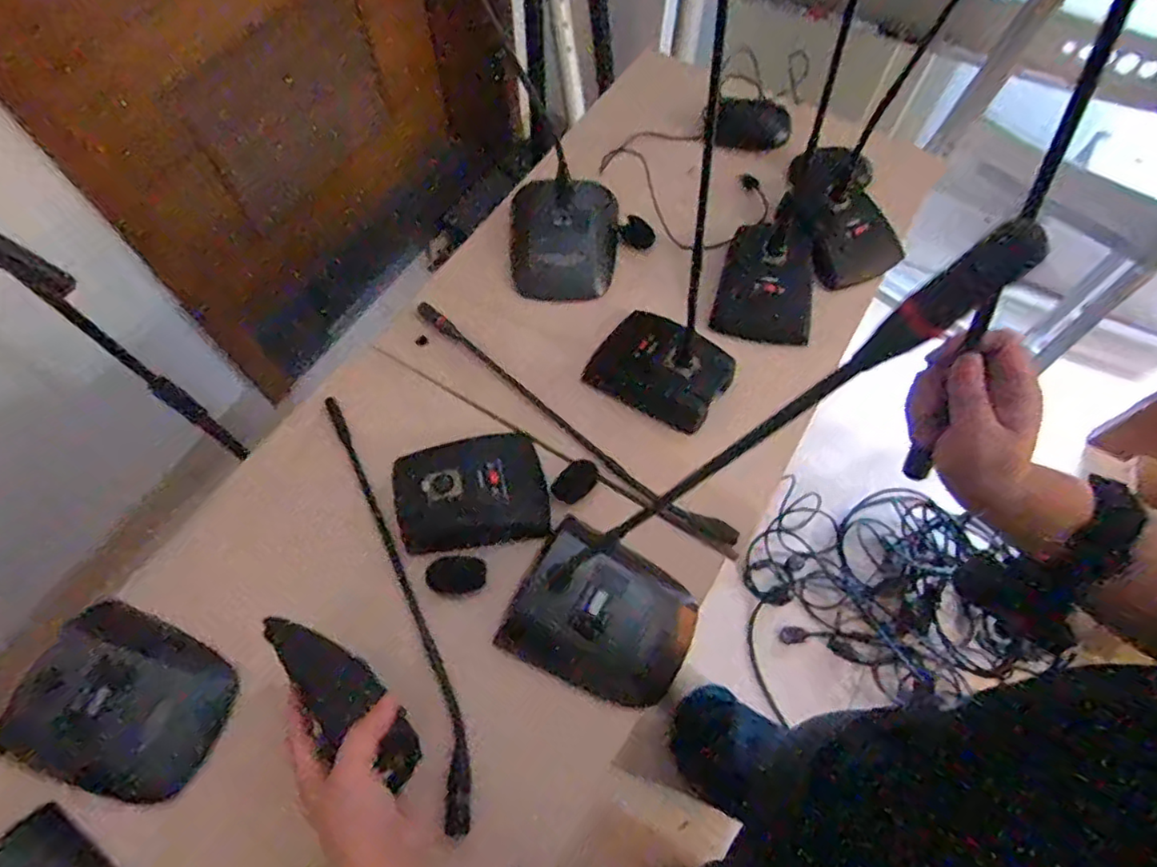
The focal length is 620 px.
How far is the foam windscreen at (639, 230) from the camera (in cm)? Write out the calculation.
Opposite edges: (618, 233), (655, 233)
Physical span ≈ 4.2 cm
Apparent span = 655 - 618 = 37 px
Depth = focal length · physical span / apparent span = 620 · 4.2 / 37 = 70.4 cm
